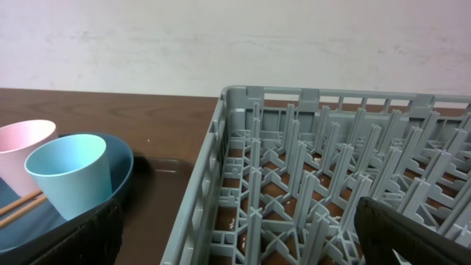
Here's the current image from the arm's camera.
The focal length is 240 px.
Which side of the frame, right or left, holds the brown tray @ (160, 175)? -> Left.
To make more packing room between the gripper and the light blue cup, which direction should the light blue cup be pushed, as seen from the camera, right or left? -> Left.
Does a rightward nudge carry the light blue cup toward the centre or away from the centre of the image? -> Toward the centre.
